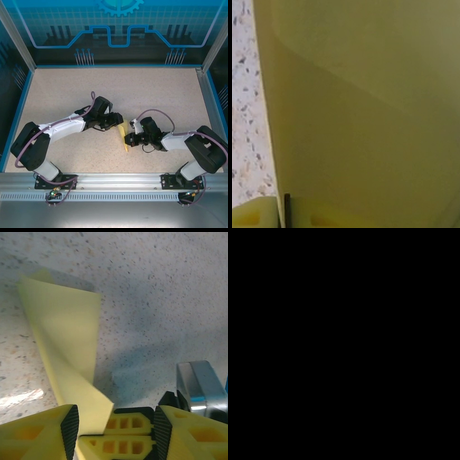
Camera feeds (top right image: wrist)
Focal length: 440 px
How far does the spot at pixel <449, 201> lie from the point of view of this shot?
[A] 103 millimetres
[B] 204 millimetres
A
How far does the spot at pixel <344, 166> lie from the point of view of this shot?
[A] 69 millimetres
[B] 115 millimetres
B
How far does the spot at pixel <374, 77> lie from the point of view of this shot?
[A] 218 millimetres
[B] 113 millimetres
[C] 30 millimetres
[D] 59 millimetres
B
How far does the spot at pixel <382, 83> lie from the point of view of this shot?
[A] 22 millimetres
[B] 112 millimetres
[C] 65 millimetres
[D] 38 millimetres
B
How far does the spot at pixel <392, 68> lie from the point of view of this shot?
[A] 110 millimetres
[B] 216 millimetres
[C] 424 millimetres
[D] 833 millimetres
A
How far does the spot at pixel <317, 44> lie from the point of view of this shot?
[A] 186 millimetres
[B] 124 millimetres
B
